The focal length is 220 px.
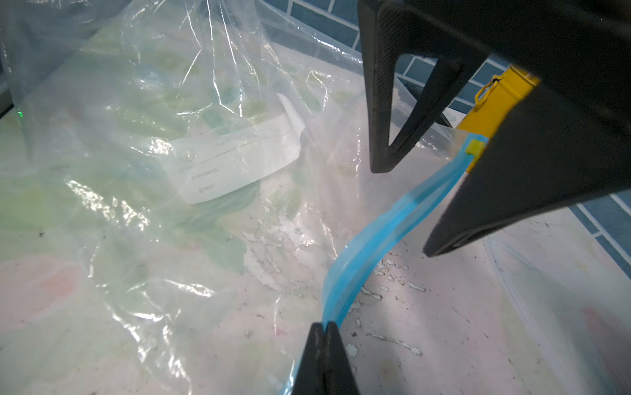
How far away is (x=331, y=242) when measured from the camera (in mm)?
180

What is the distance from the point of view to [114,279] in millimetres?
118

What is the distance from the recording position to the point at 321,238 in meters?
0.179

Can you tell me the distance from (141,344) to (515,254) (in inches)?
14.22

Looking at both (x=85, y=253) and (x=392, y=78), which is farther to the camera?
(x=85, y=253)

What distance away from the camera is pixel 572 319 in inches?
9.51

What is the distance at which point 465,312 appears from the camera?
192 mm

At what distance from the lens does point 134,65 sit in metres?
0.208

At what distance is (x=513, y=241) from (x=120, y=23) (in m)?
0.510

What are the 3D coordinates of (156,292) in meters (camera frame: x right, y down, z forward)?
(-0.090, 0.044, 0.121)

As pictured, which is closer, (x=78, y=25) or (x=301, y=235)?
(x=301, y=235)

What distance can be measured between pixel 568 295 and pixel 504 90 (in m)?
0.246

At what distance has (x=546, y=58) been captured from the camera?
41 mm

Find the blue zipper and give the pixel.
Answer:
(393, 219)

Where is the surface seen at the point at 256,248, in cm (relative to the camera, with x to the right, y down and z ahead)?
(-4.5, 2.7, 15.5)

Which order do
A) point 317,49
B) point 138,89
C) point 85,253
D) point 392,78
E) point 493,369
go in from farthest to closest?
point 317,49 → point 138,89 → point 493,369 → point 85,253 → point 392,78

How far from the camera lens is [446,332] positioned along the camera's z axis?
0.173 meters

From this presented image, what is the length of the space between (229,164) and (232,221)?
2.03 inches
